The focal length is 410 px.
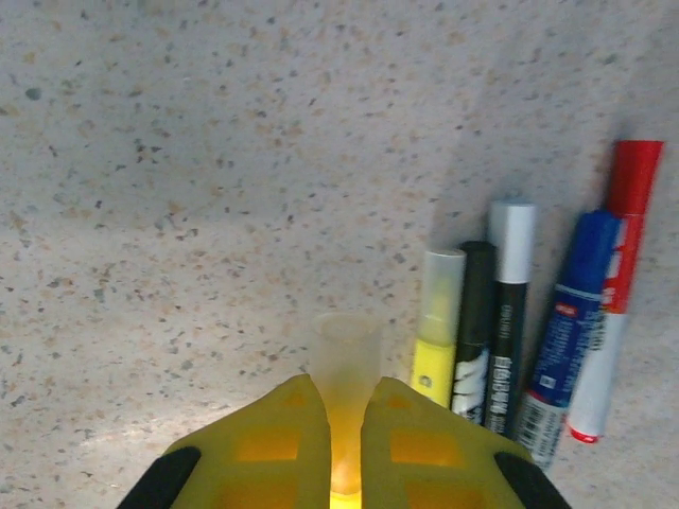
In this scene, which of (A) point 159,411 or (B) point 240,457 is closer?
(B) point 240,457

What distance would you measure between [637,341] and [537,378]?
0.078 metres

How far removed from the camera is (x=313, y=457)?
0.198ft

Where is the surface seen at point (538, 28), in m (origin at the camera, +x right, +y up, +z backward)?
(0.074, 0.084, -0.152)

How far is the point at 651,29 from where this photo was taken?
0.170m

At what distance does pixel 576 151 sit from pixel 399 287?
9.6 cm

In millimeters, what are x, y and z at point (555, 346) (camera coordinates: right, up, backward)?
(93, -40, -177)

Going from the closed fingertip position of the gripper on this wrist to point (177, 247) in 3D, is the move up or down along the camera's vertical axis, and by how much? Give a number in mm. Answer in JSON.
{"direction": "up", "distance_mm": 36}

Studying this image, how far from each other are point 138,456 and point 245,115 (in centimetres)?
11.9

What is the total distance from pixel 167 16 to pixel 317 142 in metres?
0.055

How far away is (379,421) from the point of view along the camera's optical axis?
7.1 centimetres

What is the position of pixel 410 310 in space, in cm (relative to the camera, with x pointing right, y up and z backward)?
(2.8, -2.2, -16.3)

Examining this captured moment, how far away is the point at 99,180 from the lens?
0.382 ft

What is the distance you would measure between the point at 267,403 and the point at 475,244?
10.8 centimetres

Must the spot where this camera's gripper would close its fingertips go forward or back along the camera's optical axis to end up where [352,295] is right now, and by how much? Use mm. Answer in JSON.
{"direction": "forward", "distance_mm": 59}

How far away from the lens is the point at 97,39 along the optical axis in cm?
10.8

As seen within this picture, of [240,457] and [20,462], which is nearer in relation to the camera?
[240,457]

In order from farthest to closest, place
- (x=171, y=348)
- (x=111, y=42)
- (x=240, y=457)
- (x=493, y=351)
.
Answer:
1. (x=493, y=351)
2. (x=171, y=348)
3. (x=111, y=42)
4. (x=240, y=457)

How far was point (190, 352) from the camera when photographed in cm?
13.7

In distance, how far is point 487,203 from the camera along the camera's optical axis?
0.535 ft

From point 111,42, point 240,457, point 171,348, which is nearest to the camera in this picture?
point 240,457

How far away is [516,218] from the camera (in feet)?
0.503

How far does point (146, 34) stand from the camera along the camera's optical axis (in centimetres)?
11.2

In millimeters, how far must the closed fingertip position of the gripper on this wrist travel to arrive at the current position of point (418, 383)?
76

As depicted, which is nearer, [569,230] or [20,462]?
[20,462]

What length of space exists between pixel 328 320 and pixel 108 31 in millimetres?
110

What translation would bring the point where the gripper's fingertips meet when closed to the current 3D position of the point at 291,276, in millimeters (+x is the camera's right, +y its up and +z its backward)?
(-18, 27, -50)
